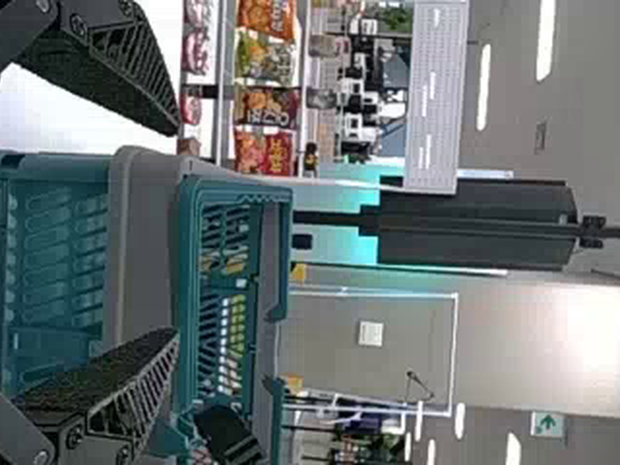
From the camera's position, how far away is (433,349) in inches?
87.01

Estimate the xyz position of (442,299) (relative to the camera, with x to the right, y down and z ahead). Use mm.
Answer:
(710, 356, 2188)

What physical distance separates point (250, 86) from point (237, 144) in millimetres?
225

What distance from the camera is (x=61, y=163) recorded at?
11.18 inches

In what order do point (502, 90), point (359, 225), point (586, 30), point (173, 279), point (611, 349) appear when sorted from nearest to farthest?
point (173, 279), point (359, 225), point (611, 349), point (586, 30), point (502, 90)

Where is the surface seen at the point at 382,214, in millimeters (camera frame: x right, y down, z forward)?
(262, -66, 1484)

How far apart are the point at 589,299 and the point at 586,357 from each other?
305 millimetres

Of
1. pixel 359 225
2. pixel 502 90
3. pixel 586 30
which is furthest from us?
pixel 502 90

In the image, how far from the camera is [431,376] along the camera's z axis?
87.21 inches

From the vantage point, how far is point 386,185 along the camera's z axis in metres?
1.556

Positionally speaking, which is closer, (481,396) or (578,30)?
(481,396)

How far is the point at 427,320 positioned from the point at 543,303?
0.610 meters

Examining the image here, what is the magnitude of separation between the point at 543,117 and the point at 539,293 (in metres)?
2.477

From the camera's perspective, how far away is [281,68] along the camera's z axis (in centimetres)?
153.5

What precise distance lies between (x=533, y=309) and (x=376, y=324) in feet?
2.711

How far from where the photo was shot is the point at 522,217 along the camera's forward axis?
1437 millimetres

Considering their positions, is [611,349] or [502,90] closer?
[611,349]

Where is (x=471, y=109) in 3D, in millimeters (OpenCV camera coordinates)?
(2386, -1813, 5985)

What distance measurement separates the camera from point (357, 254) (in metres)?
2.279

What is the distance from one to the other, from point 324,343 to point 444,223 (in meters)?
1.142

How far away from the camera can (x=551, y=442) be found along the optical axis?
3.111m

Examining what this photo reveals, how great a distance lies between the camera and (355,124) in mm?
7039
